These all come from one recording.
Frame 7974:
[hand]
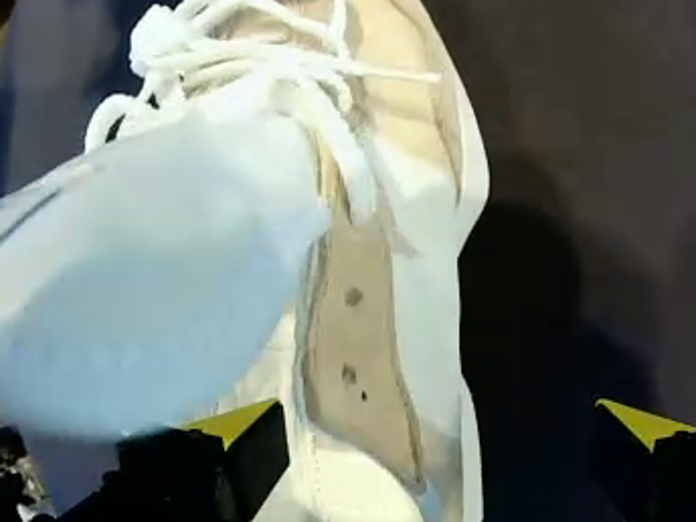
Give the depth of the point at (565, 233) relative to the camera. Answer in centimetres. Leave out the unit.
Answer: 15.9
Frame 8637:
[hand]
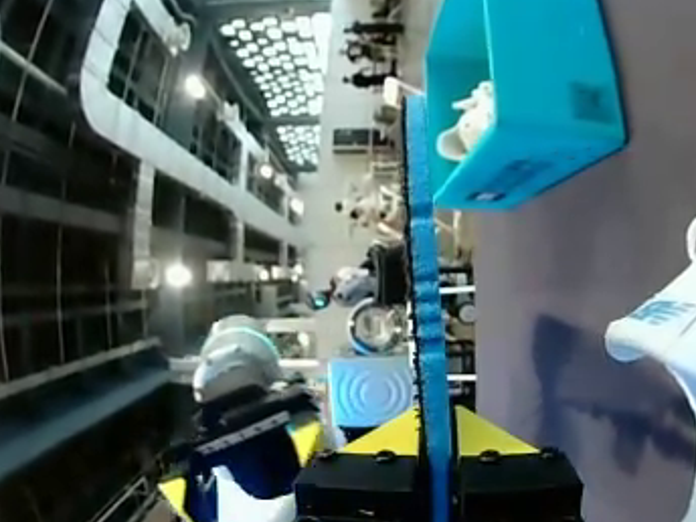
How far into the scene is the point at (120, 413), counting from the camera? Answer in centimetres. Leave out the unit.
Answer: 545.9
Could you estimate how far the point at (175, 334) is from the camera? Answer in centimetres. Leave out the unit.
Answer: 719.8
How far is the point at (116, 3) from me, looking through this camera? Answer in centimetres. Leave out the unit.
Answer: 468.9
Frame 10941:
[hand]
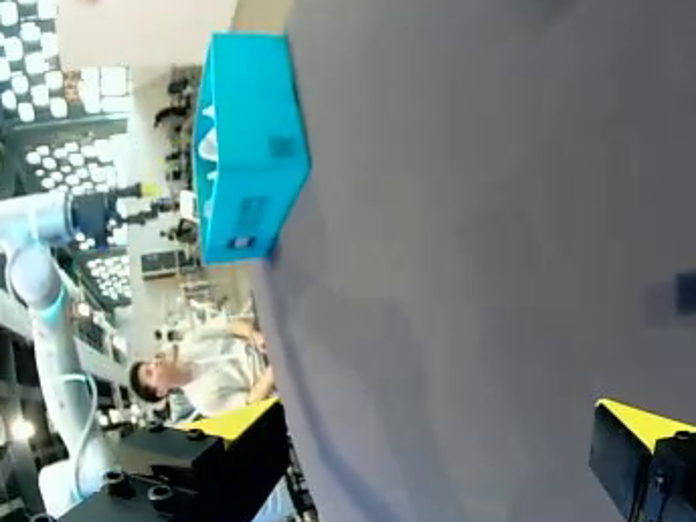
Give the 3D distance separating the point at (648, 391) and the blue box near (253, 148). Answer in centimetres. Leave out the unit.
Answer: 56.8
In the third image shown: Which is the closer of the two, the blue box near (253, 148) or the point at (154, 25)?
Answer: blue box near (253, 148)
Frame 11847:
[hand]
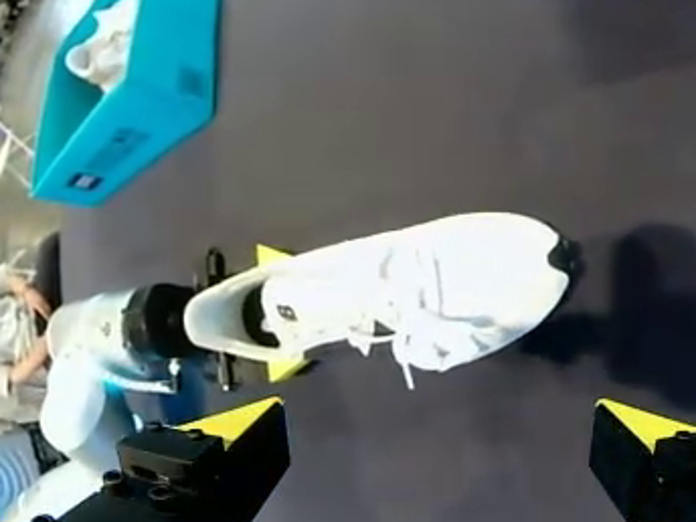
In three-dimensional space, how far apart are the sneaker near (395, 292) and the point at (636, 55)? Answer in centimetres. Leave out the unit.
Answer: 26.7
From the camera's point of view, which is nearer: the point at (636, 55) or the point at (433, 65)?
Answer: point at (636, 55)
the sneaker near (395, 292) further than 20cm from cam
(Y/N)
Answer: Y.
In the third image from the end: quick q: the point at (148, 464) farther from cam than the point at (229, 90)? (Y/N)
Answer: N.
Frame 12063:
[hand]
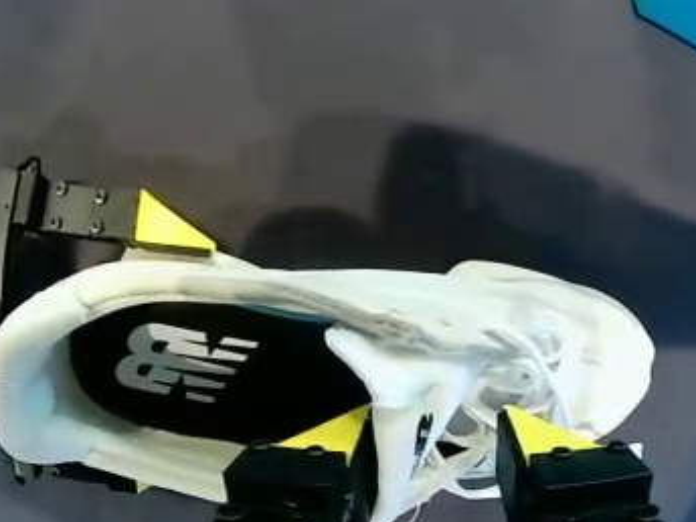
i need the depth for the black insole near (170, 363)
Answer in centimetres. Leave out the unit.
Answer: 16.0
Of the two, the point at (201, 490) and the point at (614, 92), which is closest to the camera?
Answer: point at (201, 490)
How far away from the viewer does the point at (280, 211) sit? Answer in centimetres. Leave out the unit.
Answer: 20.7
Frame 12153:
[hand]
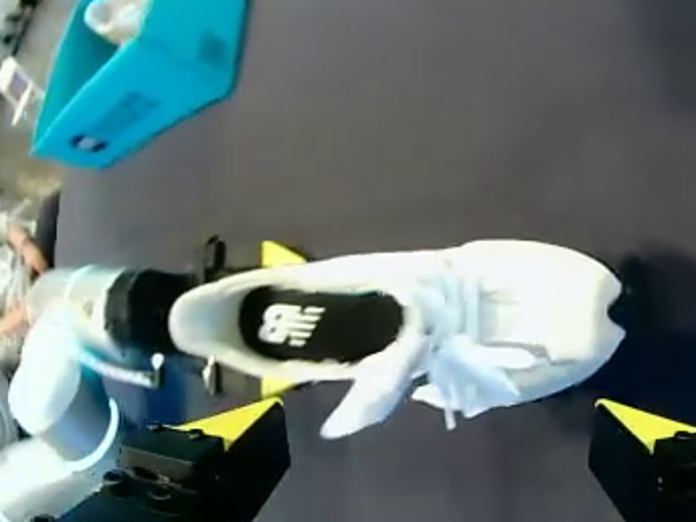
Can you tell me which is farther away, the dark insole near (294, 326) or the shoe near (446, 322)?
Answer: dark insole
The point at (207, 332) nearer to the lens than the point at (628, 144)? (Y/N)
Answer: N.
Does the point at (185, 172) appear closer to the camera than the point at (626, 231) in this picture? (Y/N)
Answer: N.
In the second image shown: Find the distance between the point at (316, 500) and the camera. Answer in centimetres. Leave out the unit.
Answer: 7.6
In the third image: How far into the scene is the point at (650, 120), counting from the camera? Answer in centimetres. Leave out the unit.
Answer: 17.6
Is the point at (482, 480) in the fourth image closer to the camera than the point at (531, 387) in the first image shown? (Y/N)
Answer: N.
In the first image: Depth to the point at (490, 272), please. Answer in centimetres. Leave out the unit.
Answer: 16.9
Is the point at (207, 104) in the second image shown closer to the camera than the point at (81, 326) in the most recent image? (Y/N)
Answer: N.
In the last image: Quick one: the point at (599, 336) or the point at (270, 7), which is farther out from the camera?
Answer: point at (270, 7)
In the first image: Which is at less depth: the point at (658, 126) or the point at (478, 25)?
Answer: point at (658, 126)
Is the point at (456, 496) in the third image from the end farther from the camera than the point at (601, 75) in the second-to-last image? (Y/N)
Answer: Y.
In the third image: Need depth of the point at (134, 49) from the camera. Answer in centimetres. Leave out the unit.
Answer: 495.8
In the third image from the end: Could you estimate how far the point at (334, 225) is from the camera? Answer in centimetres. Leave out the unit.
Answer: 39.5
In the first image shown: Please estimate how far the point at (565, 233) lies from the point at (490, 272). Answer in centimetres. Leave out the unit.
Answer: 3.6
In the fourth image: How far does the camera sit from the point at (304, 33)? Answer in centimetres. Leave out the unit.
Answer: 43.4
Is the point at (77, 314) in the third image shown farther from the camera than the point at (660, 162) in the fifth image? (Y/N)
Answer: Y.
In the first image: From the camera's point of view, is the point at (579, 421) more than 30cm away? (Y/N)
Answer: N.
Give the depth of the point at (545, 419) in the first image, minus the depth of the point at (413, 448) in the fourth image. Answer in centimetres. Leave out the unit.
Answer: -18.1
